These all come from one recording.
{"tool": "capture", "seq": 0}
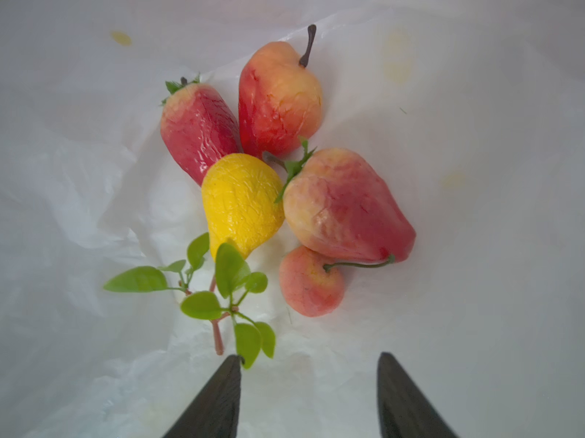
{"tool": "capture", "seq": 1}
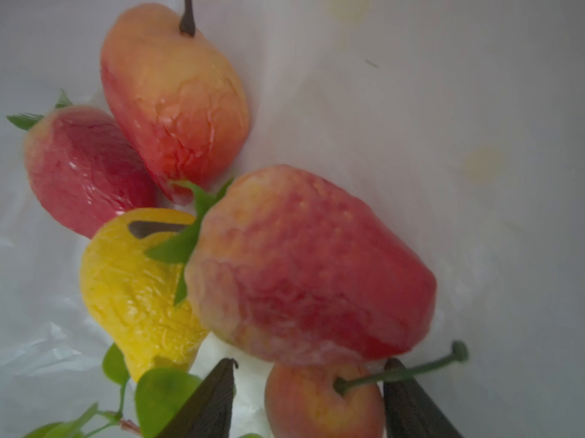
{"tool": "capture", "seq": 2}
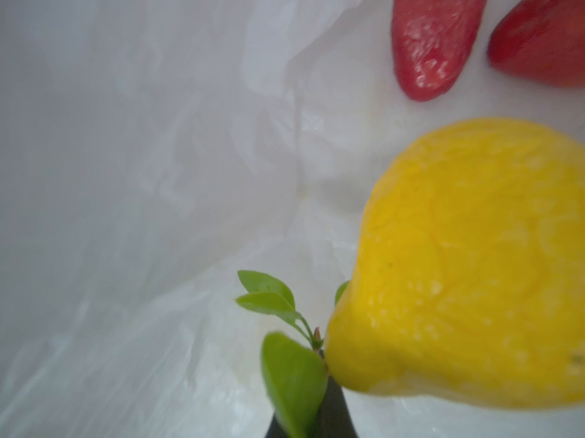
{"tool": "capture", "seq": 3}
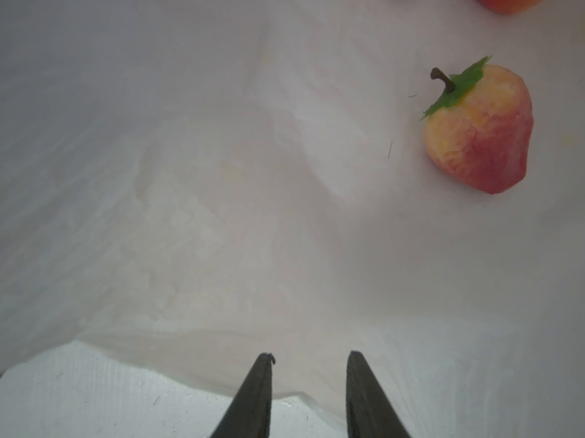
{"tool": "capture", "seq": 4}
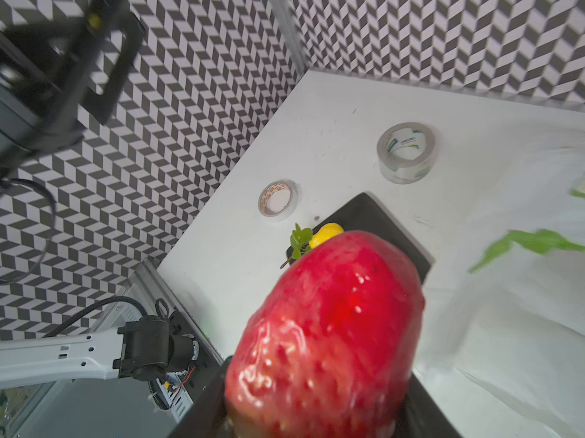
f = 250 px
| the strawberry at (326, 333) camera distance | 6 cm. |
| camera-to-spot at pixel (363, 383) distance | 6 cm. |
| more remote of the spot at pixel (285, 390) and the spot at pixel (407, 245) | The spot at pixel (407, 245). |
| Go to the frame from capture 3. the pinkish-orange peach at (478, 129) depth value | 14 cm. |
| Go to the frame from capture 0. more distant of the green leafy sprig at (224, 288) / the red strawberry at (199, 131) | The red strawberry. |
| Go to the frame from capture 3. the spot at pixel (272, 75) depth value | 18 cm. |
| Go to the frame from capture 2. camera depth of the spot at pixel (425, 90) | 14 cm. |
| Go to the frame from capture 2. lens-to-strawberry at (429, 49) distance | 13 cm. |
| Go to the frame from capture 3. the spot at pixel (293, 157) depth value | 18 cm. |
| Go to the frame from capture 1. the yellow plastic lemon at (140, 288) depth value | 8 cm. |
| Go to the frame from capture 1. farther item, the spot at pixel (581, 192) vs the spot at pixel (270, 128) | The spot at pixel (270, 128). |
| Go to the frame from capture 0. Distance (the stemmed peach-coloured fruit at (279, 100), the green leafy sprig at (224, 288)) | 11 cm. |
